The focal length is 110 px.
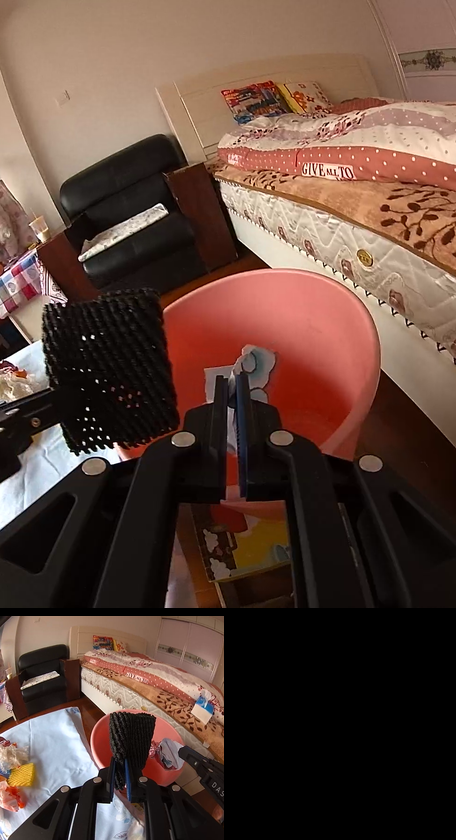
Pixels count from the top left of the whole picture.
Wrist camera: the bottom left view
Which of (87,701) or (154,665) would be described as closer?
(154,665)

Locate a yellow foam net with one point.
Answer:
[21, 774]

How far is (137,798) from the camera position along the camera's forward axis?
6.1cm

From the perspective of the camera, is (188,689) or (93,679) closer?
(188,689)

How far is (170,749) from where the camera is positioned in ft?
0.557

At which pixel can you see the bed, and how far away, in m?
(155, 685), 0.531 m

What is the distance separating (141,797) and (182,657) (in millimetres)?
2985

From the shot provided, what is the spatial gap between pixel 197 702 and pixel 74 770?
522 millimetres

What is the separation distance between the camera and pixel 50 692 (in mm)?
1025

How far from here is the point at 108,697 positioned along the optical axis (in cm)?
85.8

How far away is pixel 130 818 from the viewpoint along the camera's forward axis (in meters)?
0.122

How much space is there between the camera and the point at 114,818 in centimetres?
12.6

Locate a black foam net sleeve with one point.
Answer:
(131, 740)

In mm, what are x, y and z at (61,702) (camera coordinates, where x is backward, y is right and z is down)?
(-1202, -637, -319)

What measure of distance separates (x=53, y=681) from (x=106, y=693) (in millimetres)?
667

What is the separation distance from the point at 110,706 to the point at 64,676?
70.4cm

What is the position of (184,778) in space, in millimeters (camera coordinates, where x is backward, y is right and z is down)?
(-443, 403, 282)

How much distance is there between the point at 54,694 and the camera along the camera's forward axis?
106.7 centimetres

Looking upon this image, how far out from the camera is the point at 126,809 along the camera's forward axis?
0.135 metres

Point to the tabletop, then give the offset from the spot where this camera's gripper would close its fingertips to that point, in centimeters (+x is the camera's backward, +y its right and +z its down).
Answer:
(55,740), offset (-11.4, -15.4, -1.1)

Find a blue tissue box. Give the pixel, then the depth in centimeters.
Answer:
(203, 710), 33.1 centimeters

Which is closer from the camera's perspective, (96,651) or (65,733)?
(65,733)
